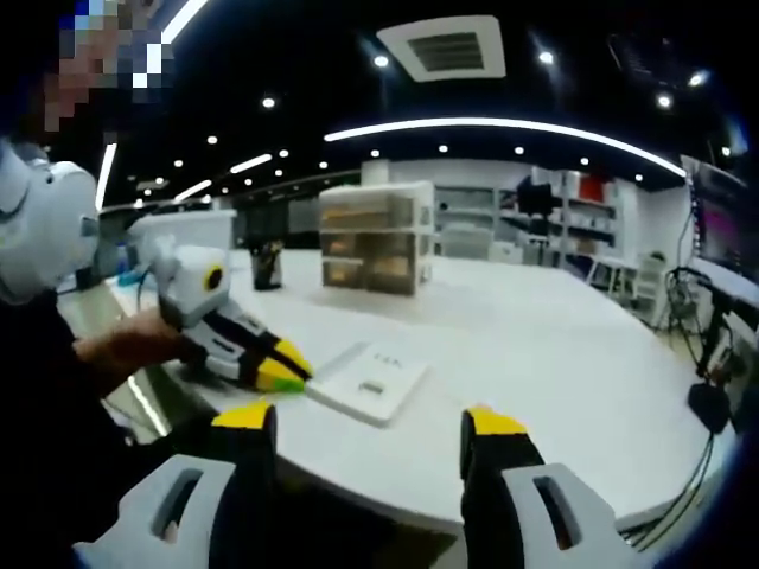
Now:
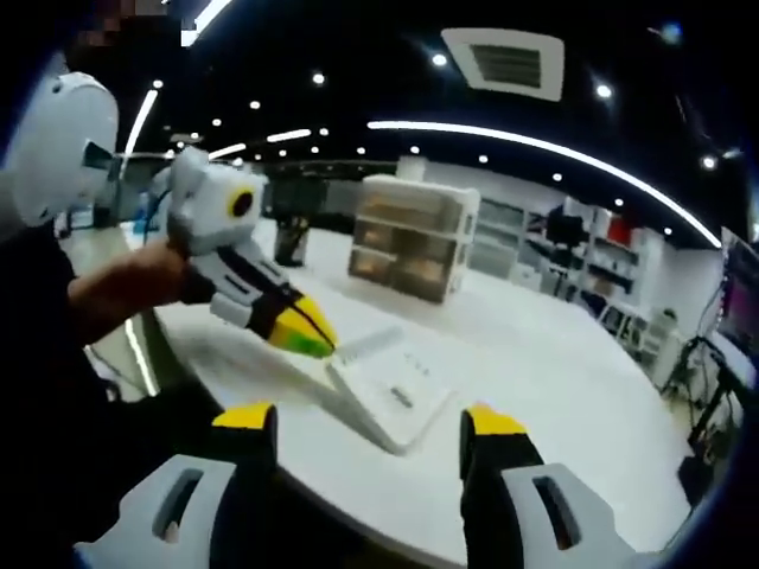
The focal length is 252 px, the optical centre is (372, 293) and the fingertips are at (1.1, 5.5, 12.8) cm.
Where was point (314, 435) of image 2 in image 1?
[312, 431]
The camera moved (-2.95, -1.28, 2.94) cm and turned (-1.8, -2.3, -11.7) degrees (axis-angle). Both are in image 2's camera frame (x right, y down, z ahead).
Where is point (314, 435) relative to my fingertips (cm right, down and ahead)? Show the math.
In image 1: (312, 431)
Lens distortion: too large to triangulate
Depth by eye ≈ 15.7 cm
Right of the camera ≈ -4.1 cm
Down from the camera ≈ 10.2 cm
From the fingertips = (right, down, depth) - fingertips = (-4.1, 10.2, 15.7) - (1.1, 5.5, 12.8) = (-5.2, 4.7, 2.9) cm
Between the fingers? no
